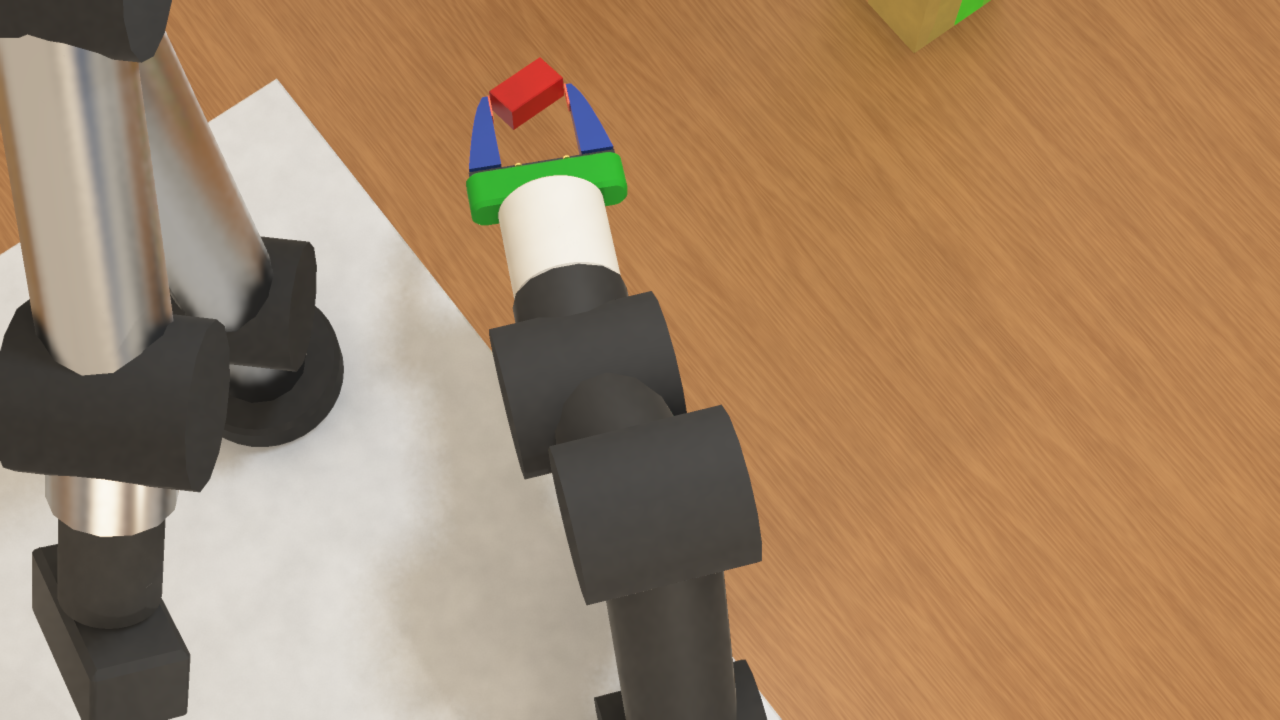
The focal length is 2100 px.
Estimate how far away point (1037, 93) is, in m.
2.709
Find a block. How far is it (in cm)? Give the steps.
Pixel: (526, 93)
Opposite edges: (497, 113), (556, 73)
Size in the image = √((556 - 497)² + (113 - 73)²) = 71 px
Physical size ≈ 5.2 cm
Distance from the camera = focal length · physical size / size in the image = 2100 · 5.2 / 71 = 153.8 cm
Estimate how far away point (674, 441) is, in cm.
125.6
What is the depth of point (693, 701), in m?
1.373
